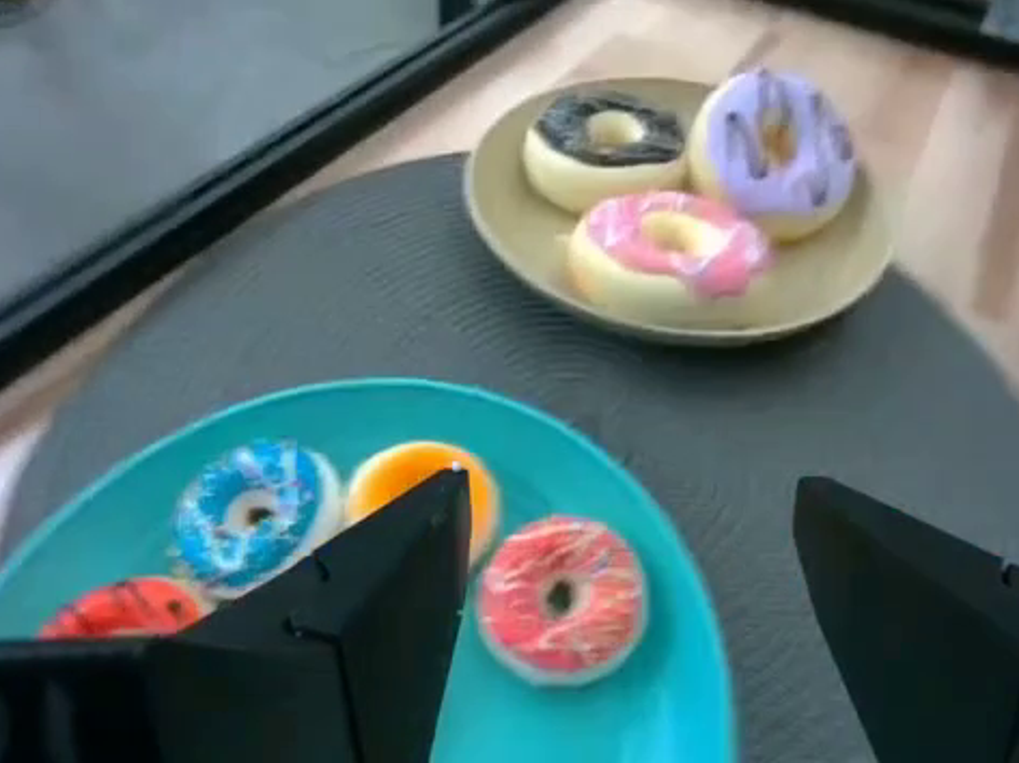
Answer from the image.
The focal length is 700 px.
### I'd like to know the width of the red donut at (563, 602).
about 4.6 centimetres

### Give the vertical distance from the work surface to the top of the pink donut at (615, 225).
about 4.3 centimetres

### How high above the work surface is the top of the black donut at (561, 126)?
about 3.5 centimetres

